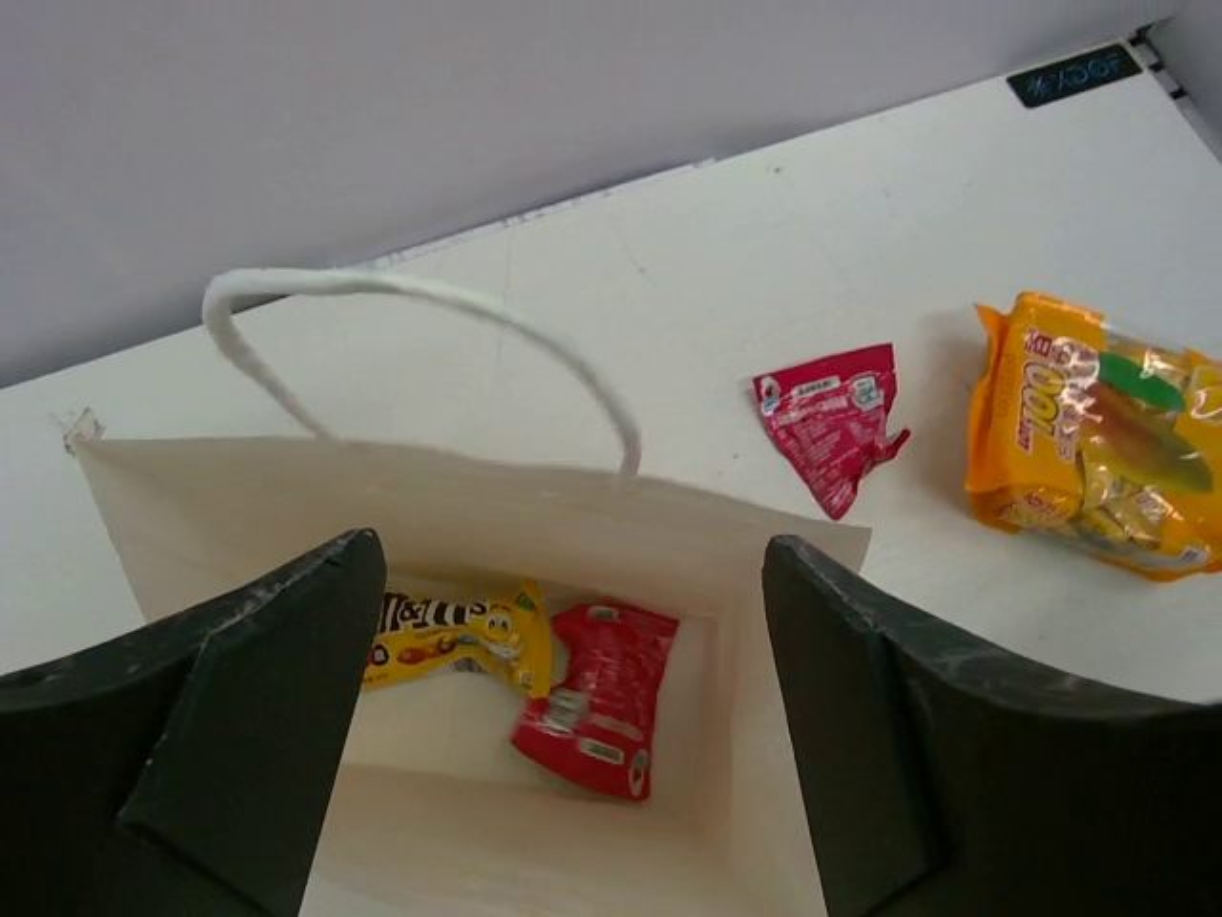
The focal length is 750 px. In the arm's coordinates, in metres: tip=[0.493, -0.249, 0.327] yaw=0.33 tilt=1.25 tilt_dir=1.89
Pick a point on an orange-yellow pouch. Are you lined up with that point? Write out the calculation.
Orange-yellow pouch: pixel (1096, 421)
Spot straight below the gripper: (567, 680)
Gap right in the image ~ 0.300 m
Gap up in the image ~ 0.141 m
Image right, in the arm's axes = (cos(yaw), sin(yaw)) = (cos(0.33), sin(0.33)) = (0.946, 0.324)
Image up, in the arm's axes = (-sin(yaw), cos(yaw)) = (-0.324, 0.946)
Move = gap right * image right + gap up * image up = 0.300 * (0.946, 0.324) + 0.141 * (-0.324, 0.946) = (0.238, 0.231) m
New position = tip + move = (0.493, -0.249) + (0.238, 0.231) = (0.731, -0.018) m
Length of the move = sqrt(0.238**2 + 0.231**2) = 0.332 m
Lined up (within 0.02 m)? 0.332 >= 0.02, so no
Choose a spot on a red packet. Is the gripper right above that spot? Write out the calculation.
Red packet: pixel (825, 409)
Spot straight below the gripper: (567, 680)
Gap right in the image ~ 0.159 m
Gap up in the image ~ 0.166 m
Image right, in the arm's axes = (cos(yaw), sin(yaw)) = (cos(0.33), sin(0.33)) = (0.946, 0.324)
Image up, in the arm's axes = (-sin(yaw), cos(yaw)) = (-0.324, 0.946)
Move = gap right * image right + gap up * image up = 0.159 * (0.946, 0.324) + 0.166 * (-0.324, 0.946) = (0.097, 0.209) m
New position = tip + move = (0.493, -0.249) + (0.097, 0.209) = (0.590, -0.040) m
Length of the move = sqrt(0.097**2 + 0.209**2) = 0.230 m
Lined up (within 0.02 m)? 0.230 >= 0.02, so no
